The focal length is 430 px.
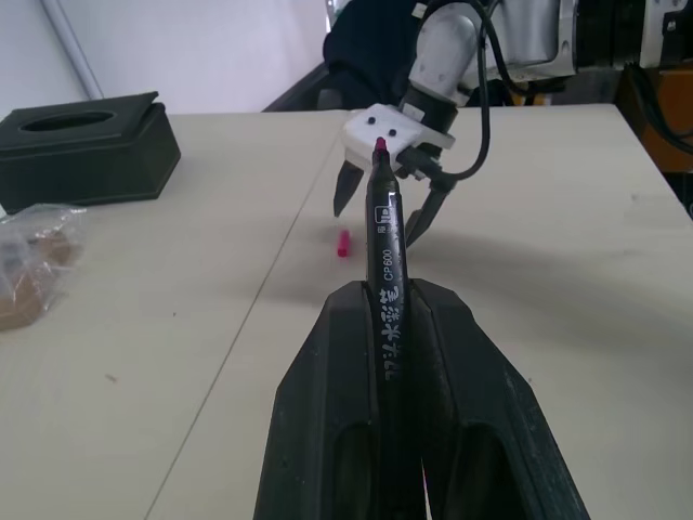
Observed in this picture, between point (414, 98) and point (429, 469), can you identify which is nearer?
point (429, 469)

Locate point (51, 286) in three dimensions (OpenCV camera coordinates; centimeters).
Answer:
(-29.0, 2.4, 40.9)

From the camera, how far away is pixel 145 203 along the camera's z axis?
1.761 ft

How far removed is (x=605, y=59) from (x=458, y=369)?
11.55 inches

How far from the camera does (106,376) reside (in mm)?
331

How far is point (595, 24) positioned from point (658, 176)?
0.918ft

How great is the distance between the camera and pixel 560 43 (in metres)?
0.271

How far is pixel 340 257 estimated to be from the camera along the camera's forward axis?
0.408 metres

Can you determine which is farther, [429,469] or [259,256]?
[259,256]

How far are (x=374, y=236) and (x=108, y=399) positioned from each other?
0.303 meters

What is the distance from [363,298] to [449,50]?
10.76 inches

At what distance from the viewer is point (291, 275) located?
396 millimetres

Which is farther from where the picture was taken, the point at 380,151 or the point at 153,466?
the point at 153,466

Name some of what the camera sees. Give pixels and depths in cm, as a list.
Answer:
- thin dark marker (386, 282): 9.0 cm

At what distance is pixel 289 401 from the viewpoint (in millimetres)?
62

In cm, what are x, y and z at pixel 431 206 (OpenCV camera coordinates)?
(6.6, -4.5, 34.3)

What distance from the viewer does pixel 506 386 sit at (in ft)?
0.205

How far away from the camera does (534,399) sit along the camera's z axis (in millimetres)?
63
